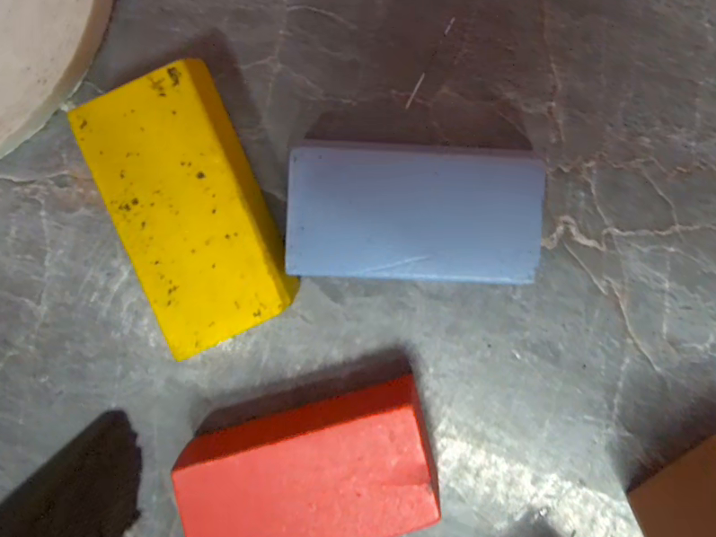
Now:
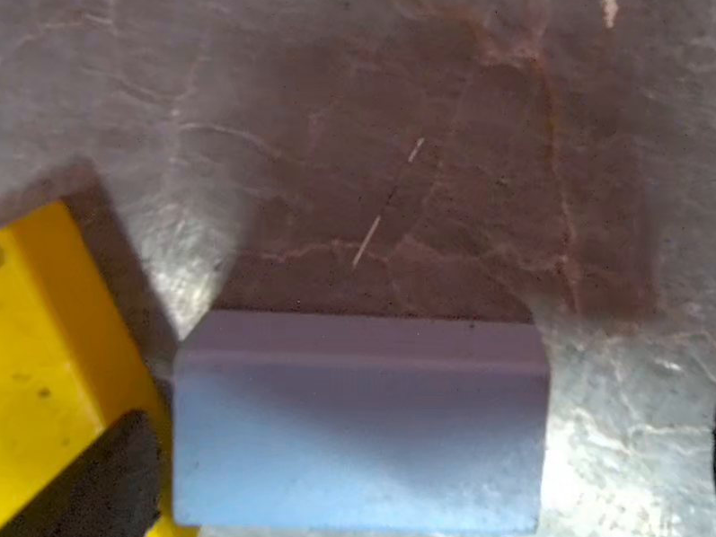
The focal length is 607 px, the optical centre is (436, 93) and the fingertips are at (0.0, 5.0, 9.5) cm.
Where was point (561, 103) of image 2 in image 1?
out of view
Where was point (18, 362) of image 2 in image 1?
[184, 153]
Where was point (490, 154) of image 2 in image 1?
[501, 28]
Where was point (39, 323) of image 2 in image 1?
[200, 125]
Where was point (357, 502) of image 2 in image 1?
[412, 260]
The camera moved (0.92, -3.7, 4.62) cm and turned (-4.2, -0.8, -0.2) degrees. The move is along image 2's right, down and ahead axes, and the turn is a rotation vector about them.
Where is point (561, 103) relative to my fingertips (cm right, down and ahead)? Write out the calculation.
In image 1: out of view, so can't triangulate
Estimated depth ≈ 10.7 cm
Right of the camera = (x - centre x) · depth / focal length = (561 - 436) · 10.7 / 607 = 2.2 cm
Down from the camera = (y - centre y) · depth / focal length = (103 - 93) · 10.7 / 607 = 0.2 cm
From the fingertips = (right, down, depth) - fingertips = (2.2, 0.2, 10.7) - (0.0, 5.0, 9.5) = (2.2, -4.8, 1.2) cm
Is that point where the fingertips would close? no
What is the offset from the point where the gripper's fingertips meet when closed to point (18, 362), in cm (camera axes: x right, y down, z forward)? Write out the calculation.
In image 1: (184, 153)
Lens distortion: small
Corrected for the turn = (184, 153) rotated by (4.2, 0.8, 0.2) degrees = (195, 107)
Disparity in y = 107 - 362 = -255 px
Pixels from centre = 107 - 93 = 14 px
Depth = (focal length · move down - pixels from centre · move ahead) / disparity = (607 · (-3.7) - 14 · 4.62) / (-255) = (-2245.9 - 64.68) / (-255) = -2310.58 / (-255) = 9.1 cm
Right of the camera ≈ -6.3 cm
Down from the camera ≈ 3.8 cm
From the fingertips = (right, down, depth) - fingertips = (-6.3, 3.8, 9.1) - (0.0, 5.0, 9.5) = (-6.3, -1.2, -0.4) cm
Is that point where the fingertips would close? no
